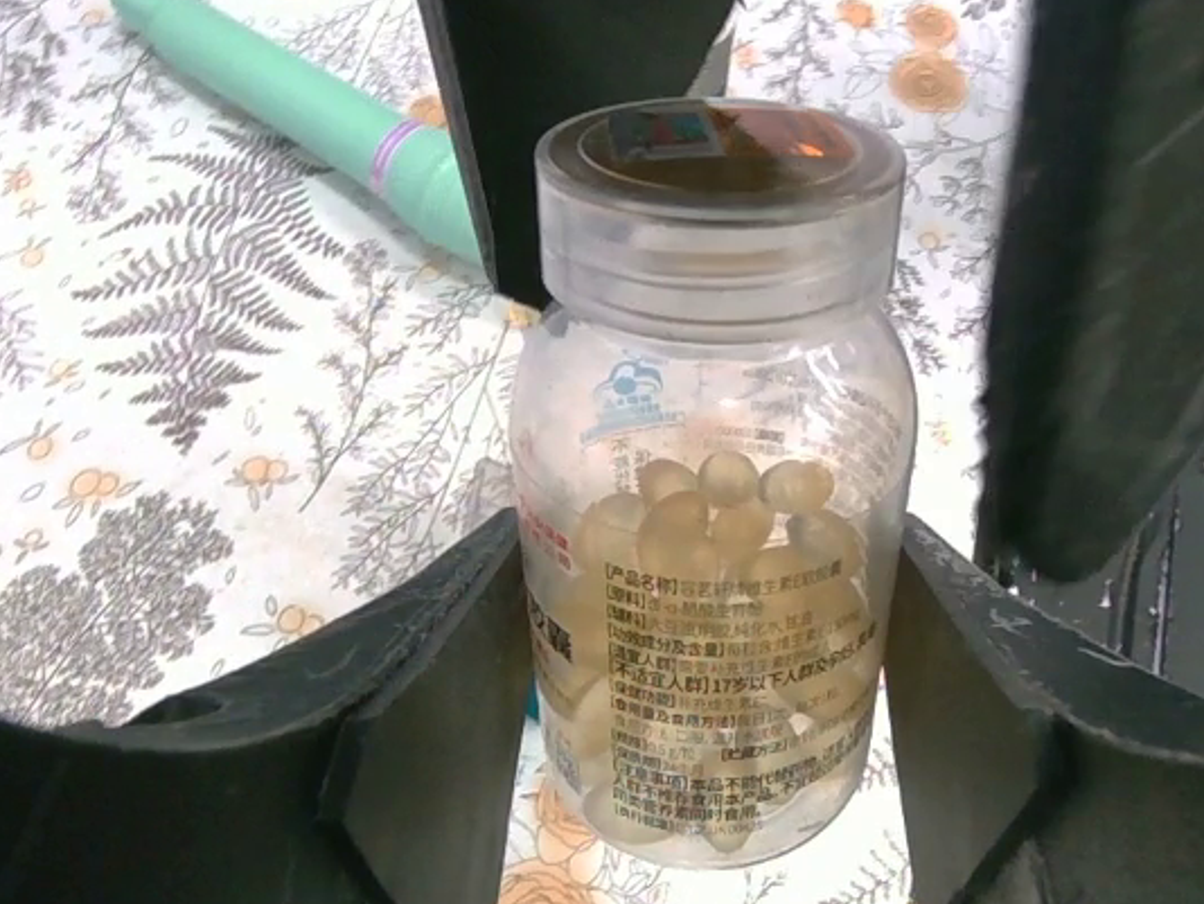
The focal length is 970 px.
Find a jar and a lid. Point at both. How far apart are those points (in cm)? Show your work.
Jar: at (713, 395), depth ≈ 9.8 cm
Lid: at (720, 204), depth ≈ 9.0 cm
Difference across the image ≈ 1.8 cm
Depth difference = 9.8 - 9.0 = 0.8 cm
Straight-line distance = √(difference across the image² + depth difference²) = √(1.8² + 0.8²) = 2.0 cm
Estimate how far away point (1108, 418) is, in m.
0.060
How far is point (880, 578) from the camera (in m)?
0.118
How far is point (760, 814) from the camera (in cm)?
12.5
